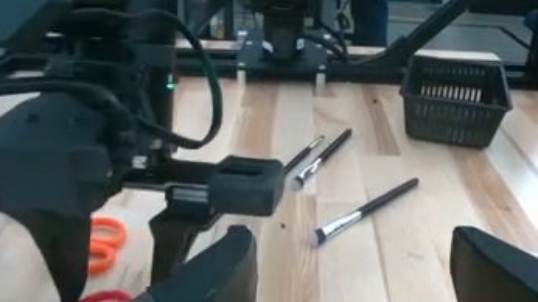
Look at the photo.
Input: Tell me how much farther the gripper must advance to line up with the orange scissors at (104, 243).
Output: 8.7 in.
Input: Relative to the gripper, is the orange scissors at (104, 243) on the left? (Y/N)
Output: Y.
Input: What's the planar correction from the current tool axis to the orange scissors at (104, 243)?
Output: Left: 6.4 in and down: 4.9 in.
